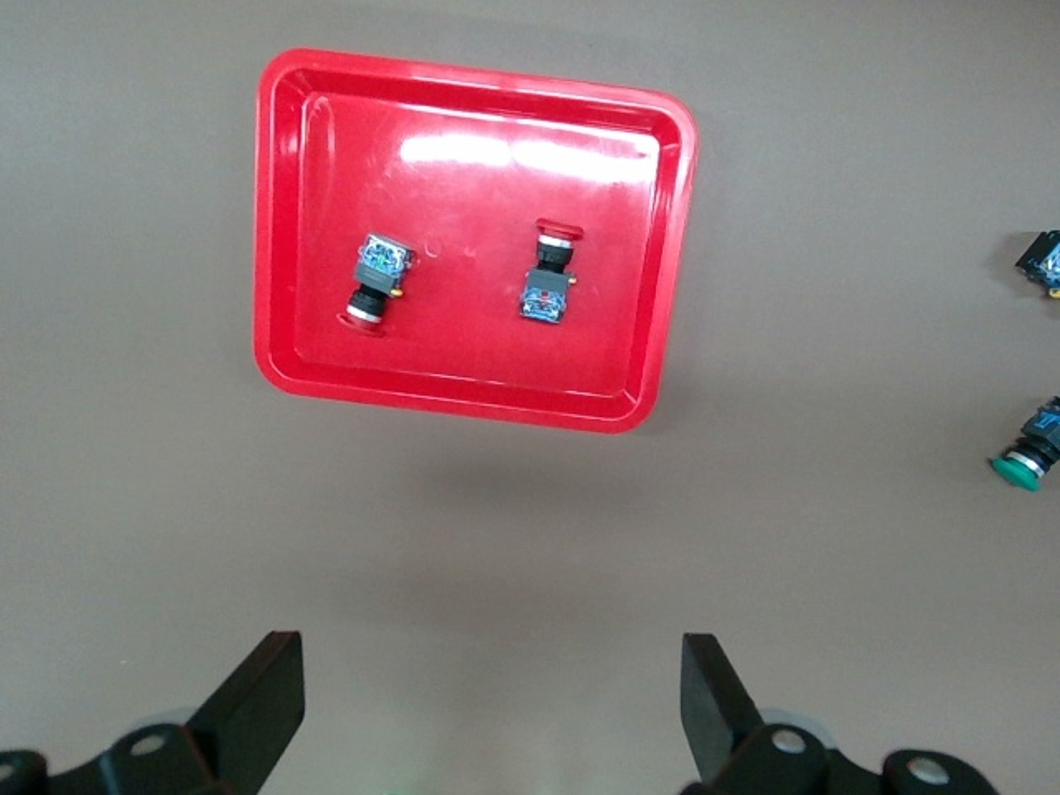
Query: Looking at this photo, what's the depth of the red tray in cm?
Result: 51.2 centimeters.
Query: Give me the width of the red tray, please. [cm]
Result: 33.1 centimeters.
